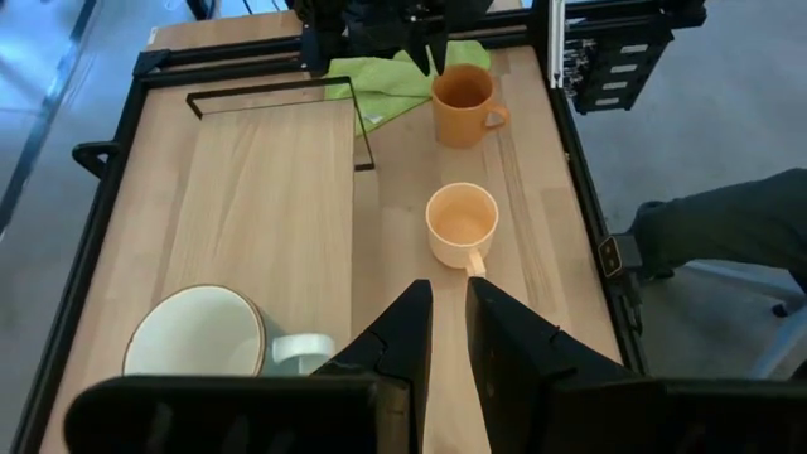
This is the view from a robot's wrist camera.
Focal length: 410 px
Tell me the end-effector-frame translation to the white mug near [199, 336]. 16.4 centimetres to the left, 11.9 centimetres down, 15.8 centimetres forward.
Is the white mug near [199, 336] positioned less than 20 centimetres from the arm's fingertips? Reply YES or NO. NO.
